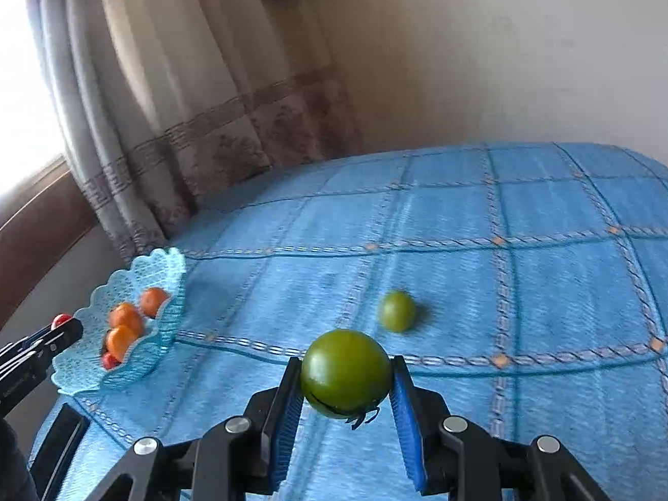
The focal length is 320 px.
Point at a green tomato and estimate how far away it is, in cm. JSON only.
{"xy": [344, 366], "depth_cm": 10.3}
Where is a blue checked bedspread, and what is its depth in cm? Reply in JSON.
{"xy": [591, 306], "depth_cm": 18.4}
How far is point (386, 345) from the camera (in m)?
0.226
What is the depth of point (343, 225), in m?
0.362
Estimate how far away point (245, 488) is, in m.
0.064
